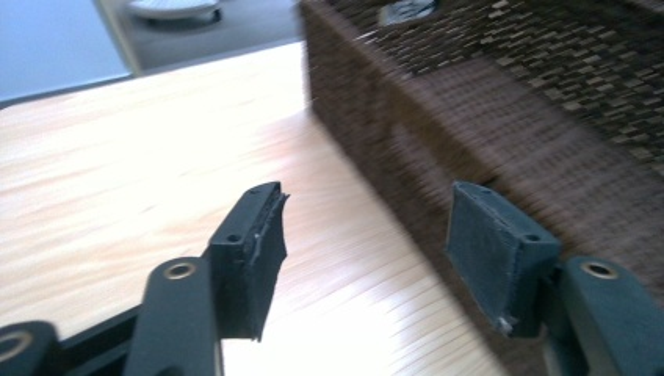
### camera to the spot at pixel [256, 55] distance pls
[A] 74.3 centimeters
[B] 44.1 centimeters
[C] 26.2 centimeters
[B] 44.1 centimeters

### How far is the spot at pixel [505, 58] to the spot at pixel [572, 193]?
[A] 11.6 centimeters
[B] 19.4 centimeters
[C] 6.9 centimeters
[B] 19.4 centimeters

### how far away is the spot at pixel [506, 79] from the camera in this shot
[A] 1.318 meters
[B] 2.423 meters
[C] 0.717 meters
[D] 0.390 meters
[D] 0.390 meters

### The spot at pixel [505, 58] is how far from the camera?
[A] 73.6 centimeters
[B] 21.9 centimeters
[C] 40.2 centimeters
[C] 40.2 centimeters

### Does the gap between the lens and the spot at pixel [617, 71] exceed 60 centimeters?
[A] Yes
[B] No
[B] No

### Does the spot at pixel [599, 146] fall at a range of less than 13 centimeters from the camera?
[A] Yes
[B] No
[B] No

